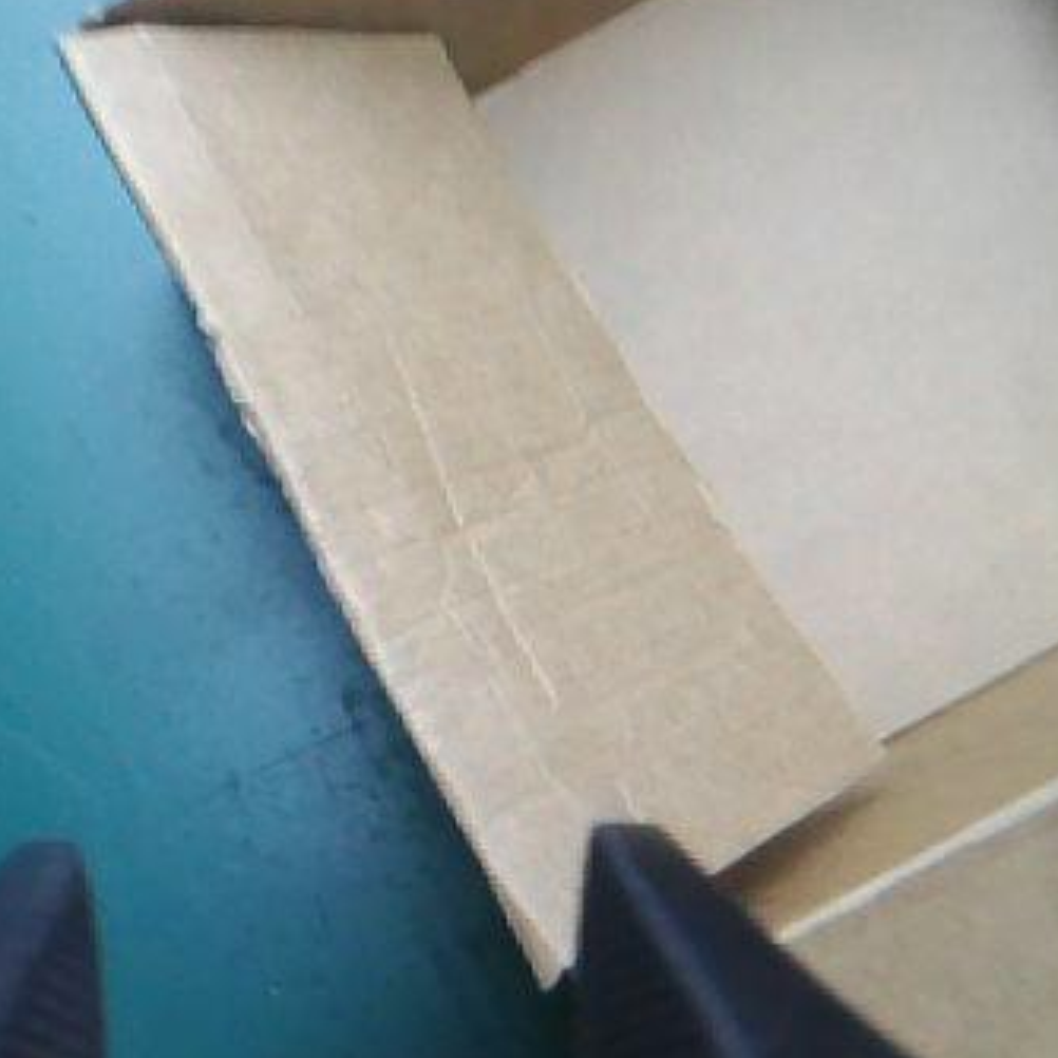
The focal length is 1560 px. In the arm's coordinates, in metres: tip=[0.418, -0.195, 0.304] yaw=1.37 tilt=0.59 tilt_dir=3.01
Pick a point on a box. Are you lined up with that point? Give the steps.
Box: pixel (774, 321)
Spot straight below the gripper: (389, 912)
Gap right in the picture ≈ 0.088 m
Gap up in the picture ≈ 0.121 m
Picture right, in the arm's axes = (cos(yaw), sin(yaw)) = (cos(1.37), sin(1.37)) = (0.199, 0.980)
Picture up, in the arm's axes = (-sin(yaw), cos(yaw)) = (-0.980, 0.199)
Move = gap right × picture right + gap up × picture up = 0.088 × (0.199, 0.980) + 0.121 × (-0.980, 0.199) = (-0.101, 0.110) m
New position = tip + move = (0.418, -0.195) + (-0.101, 0.110) = (0.317, -0.085) m
Length of the move = √((-0.101)² + 0.110²) = 0.149 m
Lined up (within 0.02 m)? 0.149 ≥ 0.02, so no
